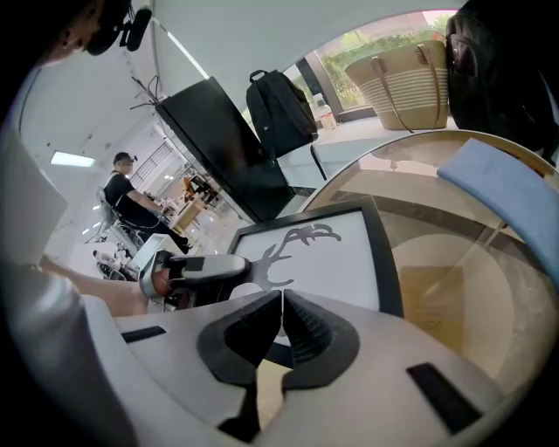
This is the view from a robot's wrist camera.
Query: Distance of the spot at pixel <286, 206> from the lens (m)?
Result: 1.098 metres
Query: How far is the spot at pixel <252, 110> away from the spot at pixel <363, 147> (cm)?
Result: 64.8 centimetres
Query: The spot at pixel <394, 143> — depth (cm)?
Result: 16.9 centimetres
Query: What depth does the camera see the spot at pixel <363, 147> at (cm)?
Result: 41.2 centimetres
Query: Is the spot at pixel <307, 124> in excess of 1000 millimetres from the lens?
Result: no
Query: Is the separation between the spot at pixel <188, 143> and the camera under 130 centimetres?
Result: yes
